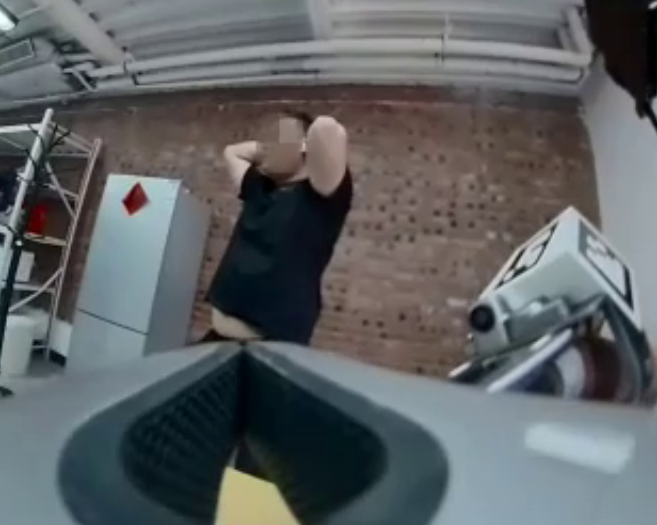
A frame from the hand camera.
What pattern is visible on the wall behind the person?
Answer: The wall displays a pattern of reddish-brown bricks with scattered darker patches.
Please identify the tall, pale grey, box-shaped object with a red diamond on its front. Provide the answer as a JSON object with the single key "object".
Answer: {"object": "refrigerator"}
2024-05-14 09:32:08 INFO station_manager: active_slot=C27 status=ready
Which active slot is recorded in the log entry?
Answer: Slot C27
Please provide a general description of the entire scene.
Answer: A person in a dark short-sleeved top stands indoors with both arms raised towards the head, in front of a brick wall. A pale grey refrigerator and a metal shelving unit are on the left, while a white box with black markings is on the right. White pipes run beneath the ceiling, and dark gripper parts and a grey surface occupy the foreground.
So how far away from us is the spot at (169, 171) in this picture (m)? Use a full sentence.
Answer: The depth of the spot at (169, 171) is 2.22 m.
